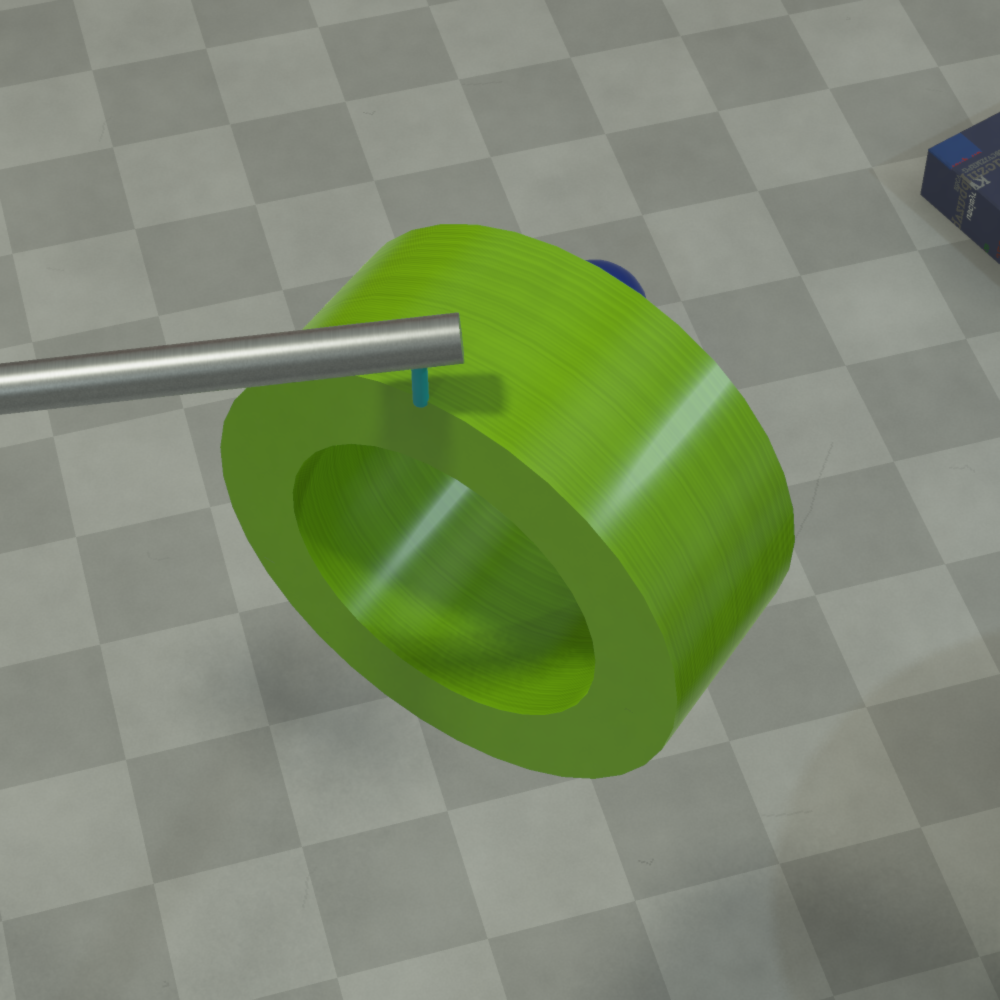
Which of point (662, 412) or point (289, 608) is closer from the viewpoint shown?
point (662, 412)

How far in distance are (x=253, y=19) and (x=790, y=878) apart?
1.597ft

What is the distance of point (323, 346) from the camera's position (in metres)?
0.448

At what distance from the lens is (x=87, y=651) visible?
0.881 m

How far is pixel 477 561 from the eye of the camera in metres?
0.556

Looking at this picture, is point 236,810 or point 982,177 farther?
point 982,177

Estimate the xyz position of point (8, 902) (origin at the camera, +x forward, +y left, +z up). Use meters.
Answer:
(0.817, 0.164, -0.135)

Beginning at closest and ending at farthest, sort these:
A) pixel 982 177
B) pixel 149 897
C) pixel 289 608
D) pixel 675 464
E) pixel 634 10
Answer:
1. pixel 675 464
2. pixel 149 897
3. pixel 289 608
4. pixel 982 177
5. pixel 634 10

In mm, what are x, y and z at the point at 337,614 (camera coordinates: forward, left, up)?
(543, 36, -25)

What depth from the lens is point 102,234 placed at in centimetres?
101.3

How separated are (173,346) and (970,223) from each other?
2.008 ft

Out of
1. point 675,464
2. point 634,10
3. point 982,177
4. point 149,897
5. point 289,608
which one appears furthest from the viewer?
point 634,10

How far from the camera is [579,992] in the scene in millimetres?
795

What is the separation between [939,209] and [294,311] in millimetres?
271

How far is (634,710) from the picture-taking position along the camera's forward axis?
49.8 centimetres

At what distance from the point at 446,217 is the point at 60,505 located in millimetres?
210

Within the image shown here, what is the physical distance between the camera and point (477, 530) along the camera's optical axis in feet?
1.836

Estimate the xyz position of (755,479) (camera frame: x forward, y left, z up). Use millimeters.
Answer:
(490, -51, 4)

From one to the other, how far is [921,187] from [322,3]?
0.285 m

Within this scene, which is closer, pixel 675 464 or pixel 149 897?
pixel 675 464

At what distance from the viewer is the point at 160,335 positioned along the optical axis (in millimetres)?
977

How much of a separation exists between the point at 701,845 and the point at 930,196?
327 millimetres

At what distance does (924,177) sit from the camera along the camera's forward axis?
3.330ft
